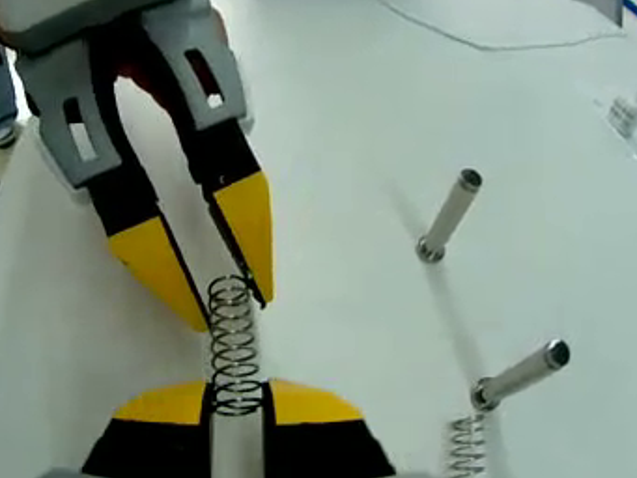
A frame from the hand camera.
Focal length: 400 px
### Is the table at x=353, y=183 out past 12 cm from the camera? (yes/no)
yes

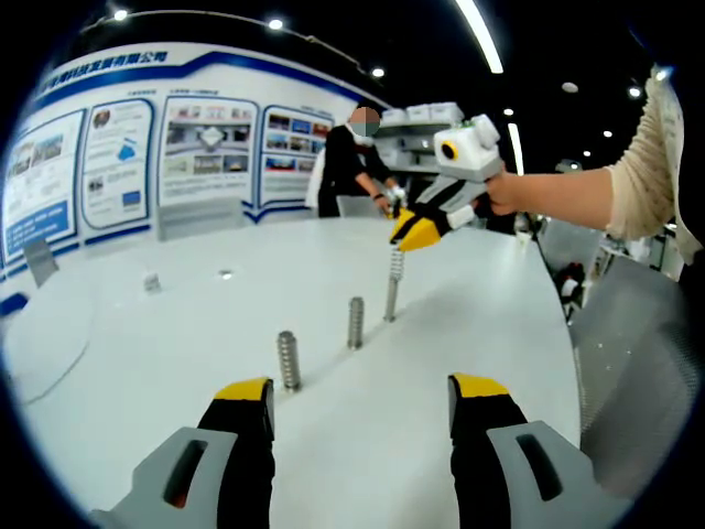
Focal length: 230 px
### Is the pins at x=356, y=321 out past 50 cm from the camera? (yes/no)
no

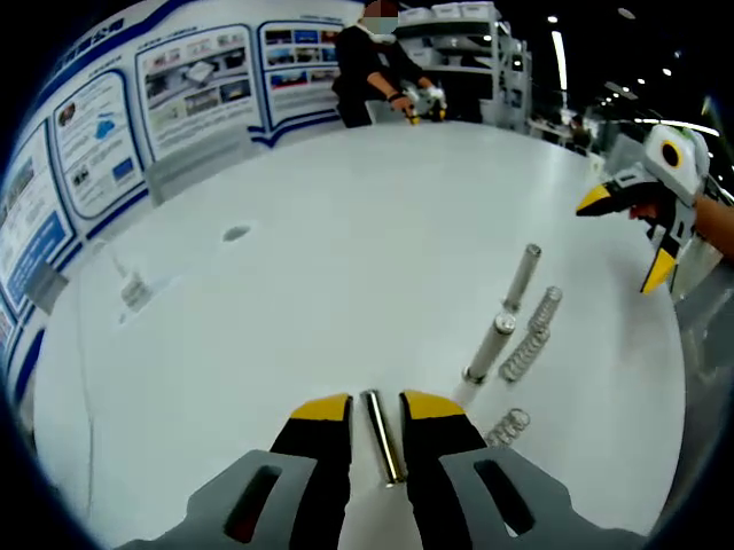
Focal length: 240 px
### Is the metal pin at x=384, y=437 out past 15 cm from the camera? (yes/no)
no

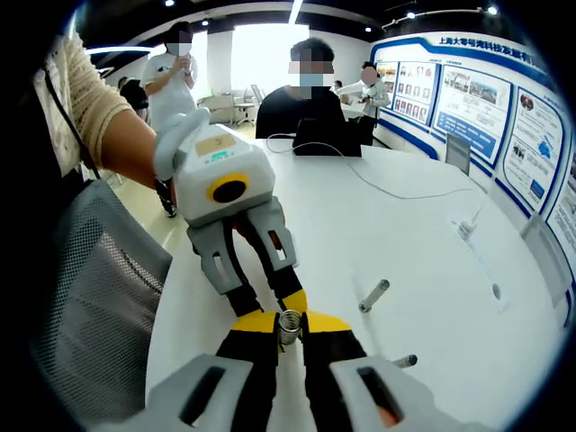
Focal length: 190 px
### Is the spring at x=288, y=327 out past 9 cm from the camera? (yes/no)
yes

